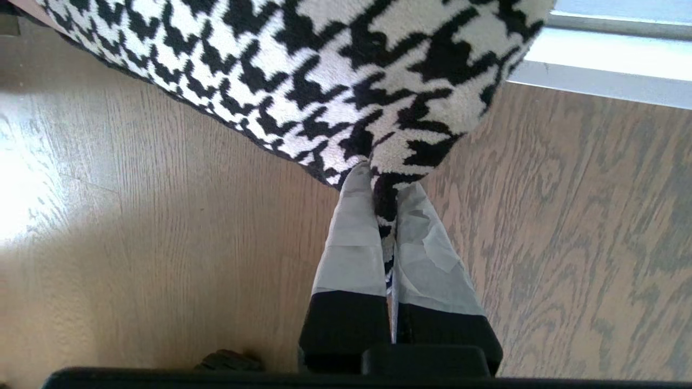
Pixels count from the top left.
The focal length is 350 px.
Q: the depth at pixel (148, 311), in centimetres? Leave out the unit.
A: 54
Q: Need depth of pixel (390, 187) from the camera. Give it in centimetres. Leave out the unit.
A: 10
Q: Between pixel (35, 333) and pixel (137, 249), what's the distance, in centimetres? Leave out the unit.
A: 49
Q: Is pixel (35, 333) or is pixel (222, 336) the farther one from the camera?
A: pixel (35, 333)
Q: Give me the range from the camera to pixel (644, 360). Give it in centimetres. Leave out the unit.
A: 28
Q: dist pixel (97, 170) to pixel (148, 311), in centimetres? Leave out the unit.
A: 23
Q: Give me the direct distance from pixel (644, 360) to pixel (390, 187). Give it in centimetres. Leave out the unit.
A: 32
